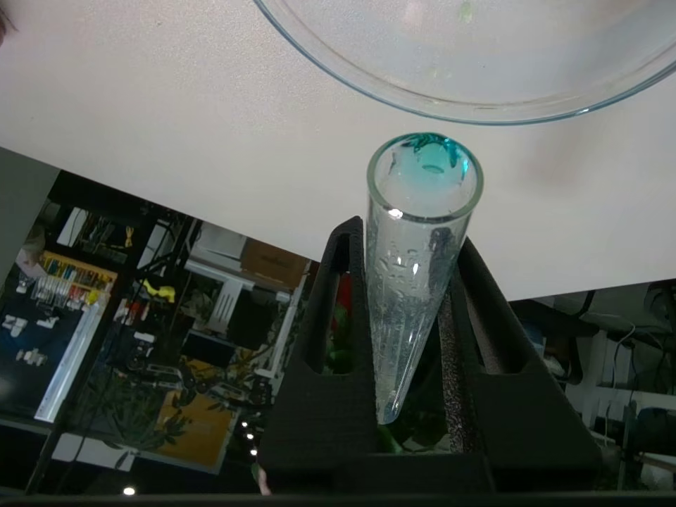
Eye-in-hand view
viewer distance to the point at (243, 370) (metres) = 2.79
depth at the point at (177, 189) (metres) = 0.40
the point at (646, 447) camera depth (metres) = 2.81
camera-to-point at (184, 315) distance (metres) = 2.72
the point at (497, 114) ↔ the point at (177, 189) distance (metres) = 0.35
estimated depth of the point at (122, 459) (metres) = 3.50
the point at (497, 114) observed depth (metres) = 0.11
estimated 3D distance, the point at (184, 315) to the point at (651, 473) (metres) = 3.05
